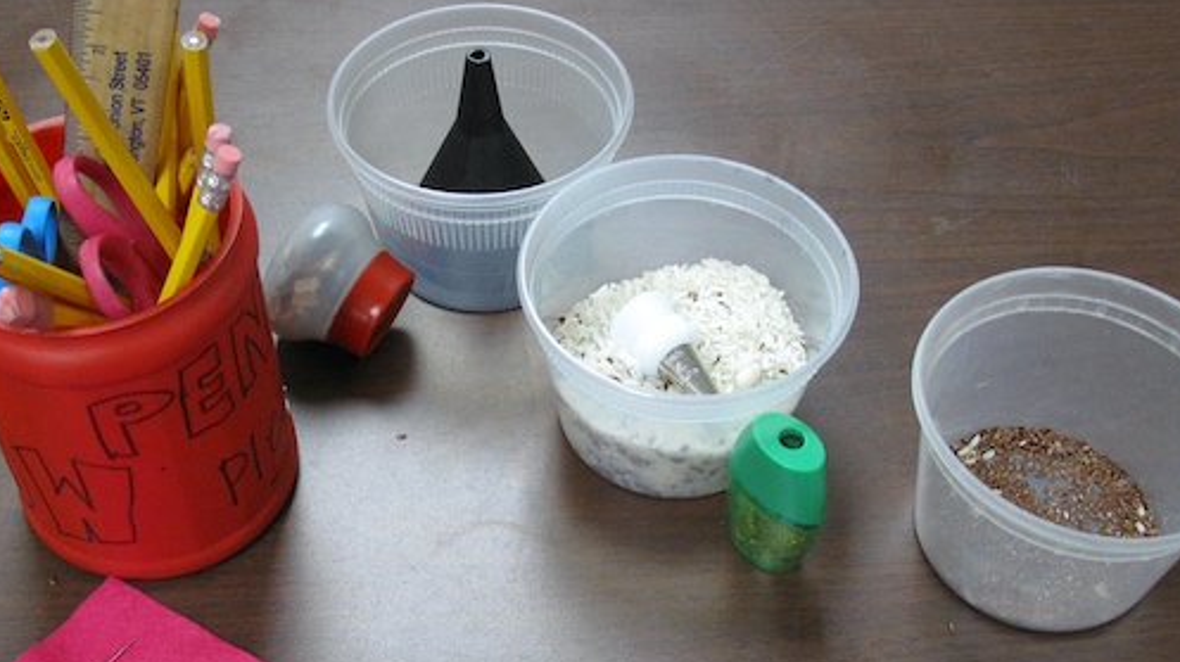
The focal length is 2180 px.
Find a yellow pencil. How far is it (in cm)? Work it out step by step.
Pixel: (105, 136)
Endpoints: (39, 32), (176, 247)
Size in pixels = √((176 - 39)² + (247 - 32)²) = 255 px
True size ≈ 7.2 cm
Distance from the camera = focal length · true size / size in pixels = 2180 · 7.2 / 255 = 61.6 cm
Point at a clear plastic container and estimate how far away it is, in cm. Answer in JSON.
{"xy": [1098, 402], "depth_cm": 72.9}
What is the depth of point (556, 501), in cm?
72.4
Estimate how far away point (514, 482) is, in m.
0.73
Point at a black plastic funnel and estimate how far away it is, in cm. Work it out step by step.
Pixel: (480, 141)
Endpoints: (478, 51), (483, 193)
Size in pixels = √((483 - 478)² + (193 - 51)²) = 142 px
True size ≈ 5.0 cm
Distance from the camera = focal length · true size / size in pixels = 2180 · 5.0 / 142 = 76.8 cm
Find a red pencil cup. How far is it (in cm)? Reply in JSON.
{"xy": [131, 404], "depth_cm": 64.7}
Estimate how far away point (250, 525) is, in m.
0.71
